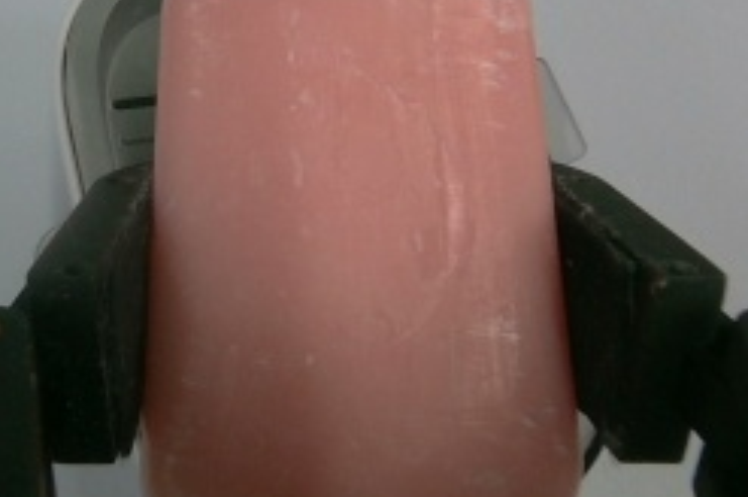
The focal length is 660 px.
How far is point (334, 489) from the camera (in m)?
0.075
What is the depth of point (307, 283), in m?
0.080
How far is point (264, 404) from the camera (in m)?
0.077
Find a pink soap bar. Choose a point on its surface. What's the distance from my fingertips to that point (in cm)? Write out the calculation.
Where the fingertips would meet: pixel (341, 216), depth: about 11.2 cm
Pink soap bar: pixel (358, 404), depth: about 7.7 cm
Ahead = object depth - fingertip depth = 7.7 - 11.2 = -3.5 cm
Right of the fingertips: about -0.1 cm
Down from the fingertips: about 2.0 cm
Straight-line distance = sqrt(ahead^2 + right^2 + down^2) = sqrt((-3.5)^2 + (-0.1)^2 + 2.0^2) = 4.0 cm
